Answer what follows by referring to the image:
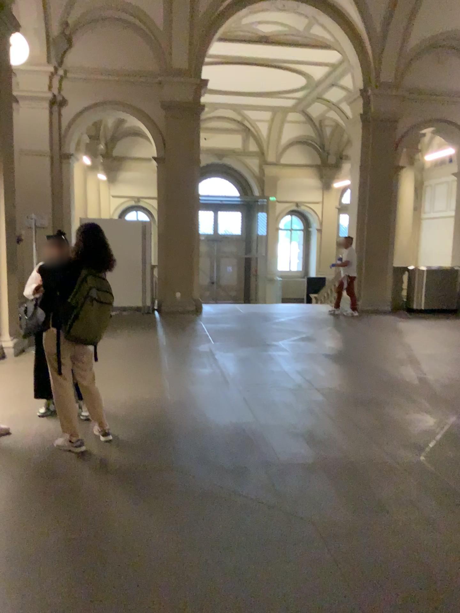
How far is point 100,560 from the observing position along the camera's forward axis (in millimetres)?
2412

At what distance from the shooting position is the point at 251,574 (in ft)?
7.63

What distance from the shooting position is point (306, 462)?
3.54 m

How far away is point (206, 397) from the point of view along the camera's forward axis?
4.92m

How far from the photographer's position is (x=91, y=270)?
11.3 feet

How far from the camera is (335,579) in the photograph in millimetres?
2311

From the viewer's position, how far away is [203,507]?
9.53 feet

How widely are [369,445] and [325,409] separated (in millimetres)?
832

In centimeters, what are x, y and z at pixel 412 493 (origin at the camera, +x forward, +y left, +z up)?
(313, -111, -116)

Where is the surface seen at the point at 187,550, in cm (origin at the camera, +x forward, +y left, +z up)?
(249, 22, -120)

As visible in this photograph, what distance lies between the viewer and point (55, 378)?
139 inches

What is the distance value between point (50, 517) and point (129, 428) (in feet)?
4.36

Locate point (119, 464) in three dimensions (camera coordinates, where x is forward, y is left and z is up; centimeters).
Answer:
(343, 75, -108)

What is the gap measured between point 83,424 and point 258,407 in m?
1.56

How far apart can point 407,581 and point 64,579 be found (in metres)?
1.54

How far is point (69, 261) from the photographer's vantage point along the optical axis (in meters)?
3.39
